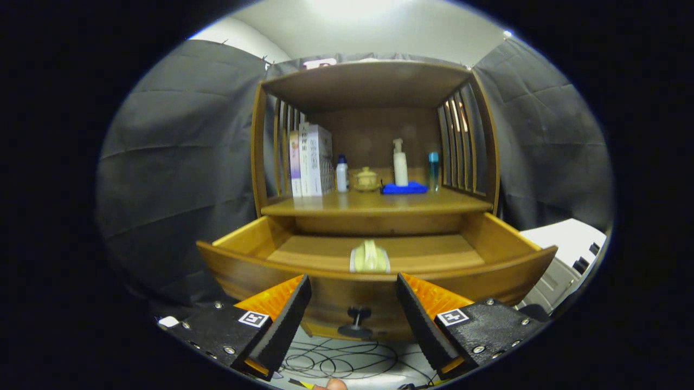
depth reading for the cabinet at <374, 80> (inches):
14.4
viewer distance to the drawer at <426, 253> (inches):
14.0
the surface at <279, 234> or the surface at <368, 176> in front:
surface at <279, 234>
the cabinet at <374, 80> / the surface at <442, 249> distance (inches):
20.5
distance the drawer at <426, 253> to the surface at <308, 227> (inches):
12.9
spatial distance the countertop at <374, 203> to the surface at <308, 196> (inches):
9.0
